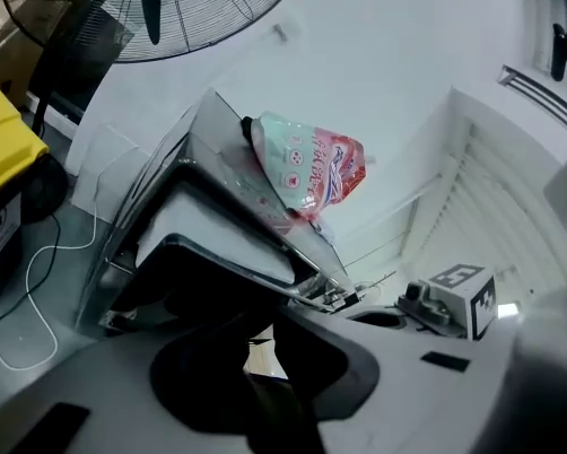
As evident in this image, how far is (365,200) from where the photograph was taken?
1560 mm

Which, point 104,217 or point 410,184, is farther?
point 410,184

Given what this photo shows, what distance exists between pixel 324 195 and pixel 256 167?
130mm

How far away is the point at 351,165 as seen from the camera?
35.7cm

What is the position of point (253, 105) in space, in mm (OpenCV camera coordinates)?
(-124, -567, 682)

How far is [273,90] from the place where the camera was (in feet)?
2.161

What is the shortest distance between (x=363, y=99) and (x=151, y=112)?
1.073m

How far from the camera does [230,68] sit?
523mm

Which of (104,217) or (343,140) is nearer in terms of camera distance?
(343,140)

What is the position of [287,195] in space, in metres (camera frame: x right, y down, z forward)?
(0.006, -0.046, 0.249)

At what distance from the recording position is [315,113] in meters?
0.805

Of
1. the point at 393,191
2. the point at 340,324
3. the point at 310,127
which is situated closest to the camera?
the point at 340,324

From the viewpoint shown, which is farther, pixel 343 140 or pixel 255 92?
pixel 255 92

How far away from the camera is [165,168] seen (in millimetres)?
101

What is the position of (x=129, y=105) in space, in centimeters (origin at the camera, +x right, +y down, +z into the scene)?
(-60.9, -50.6, 43.1)

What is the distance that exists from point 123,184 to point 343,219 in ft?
5.703

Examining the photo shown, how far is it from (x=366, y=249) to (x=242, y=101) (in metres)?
3.052

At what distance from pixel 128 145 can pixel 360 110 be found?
1.170 metres

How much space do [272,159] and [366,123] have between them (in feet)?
3.417

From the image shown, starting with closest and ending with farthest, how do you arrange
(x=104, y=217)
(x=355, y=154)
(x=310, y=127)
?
(x=310, y=127)
(x=355, y=154)
(x=104, y=217)

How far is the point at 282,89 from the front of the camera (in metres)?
0.667

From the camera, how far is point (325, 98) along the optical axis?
755mm

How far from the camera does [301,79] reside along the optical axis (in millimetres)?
649
